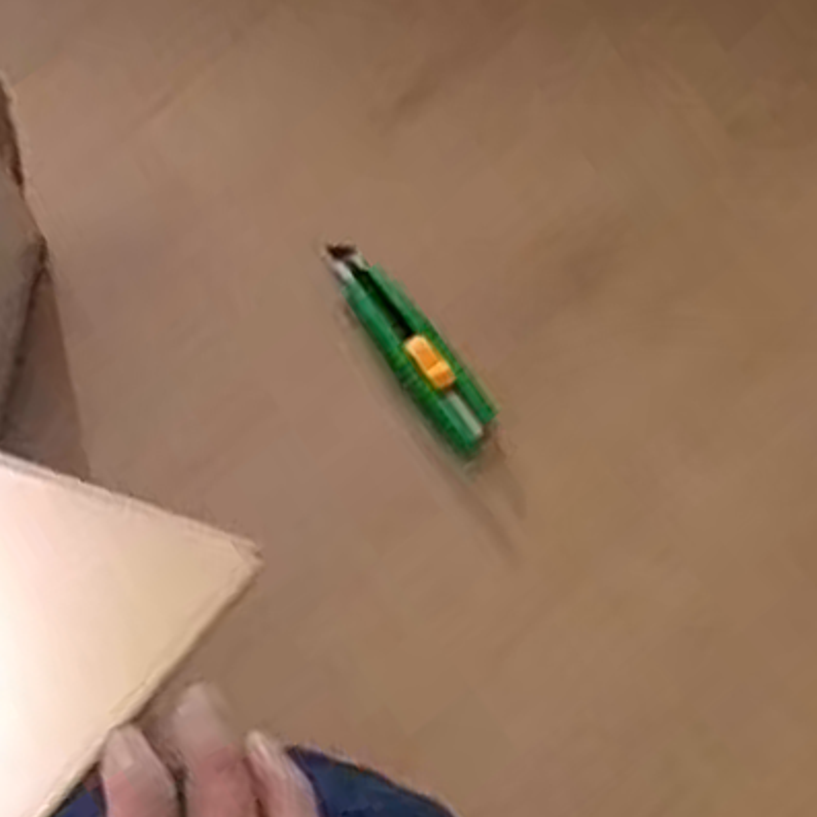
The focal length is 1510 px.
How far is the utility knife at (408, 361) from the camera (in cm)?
93.6
